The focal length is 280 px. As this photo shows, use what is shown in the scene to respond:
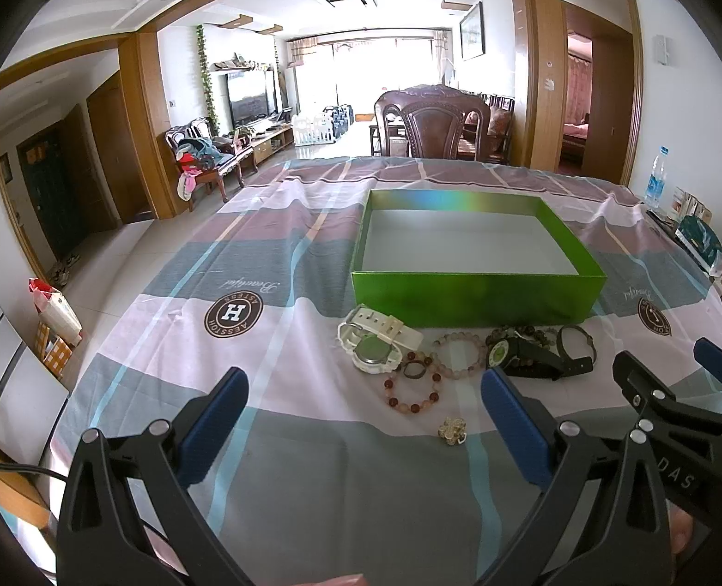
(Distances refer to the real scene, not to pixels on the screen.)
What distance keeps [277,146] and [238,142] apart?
117.6 cm

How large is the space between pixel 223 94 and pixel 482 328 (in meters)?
4.399

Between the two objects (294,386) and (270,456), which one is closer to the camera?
(270,456)

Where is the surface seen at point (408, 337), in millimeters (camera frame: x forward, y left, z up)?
(222, -37, -36)

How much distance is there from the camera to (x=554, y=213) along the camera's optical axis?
0.327 meters

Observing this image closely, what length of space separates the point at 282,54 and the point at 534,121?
5.085 meters

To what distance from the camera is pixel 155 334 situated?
1.002 feet

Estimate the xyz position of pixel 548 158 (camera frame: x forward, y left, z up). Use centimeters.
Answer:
(174.5, -151.9, 109.0)

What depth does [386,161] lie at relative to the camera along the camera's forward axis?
0.738m

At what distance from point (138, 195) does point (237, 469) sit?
13.327ft

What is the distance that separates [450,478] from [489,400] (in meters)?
0.123

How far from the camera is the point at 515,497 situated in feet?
0.491

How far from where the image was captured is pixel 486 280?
23.8 cm

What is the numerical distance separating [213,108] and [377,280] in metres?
4.045

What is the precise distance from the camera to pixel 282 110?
174.70 inches

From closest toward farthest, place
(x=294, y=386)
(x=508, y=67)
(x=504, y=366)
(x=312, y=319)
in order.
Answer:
(x=504, y=366) → (x=294, y=386) → (x=312, y=319) → (x=508, y=67)

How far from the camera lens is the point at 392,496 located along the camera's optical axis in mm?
169

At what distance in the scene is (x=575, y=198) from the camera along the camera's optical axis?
1.793 ft

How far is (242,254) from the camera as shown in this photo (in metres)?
0.430

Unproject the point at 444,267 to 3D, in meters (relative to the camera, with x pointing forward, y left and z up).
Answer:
(0.361, -0.109, 0.033)

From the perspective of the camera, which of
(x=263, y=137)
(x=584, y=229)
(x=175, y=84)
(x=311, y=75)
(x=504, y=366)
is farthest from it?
(x=311, y=75)

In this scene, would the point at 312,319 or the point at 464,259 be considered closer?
the point at 312,319

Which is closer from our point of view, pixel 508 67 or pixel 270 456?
pixel 270 456
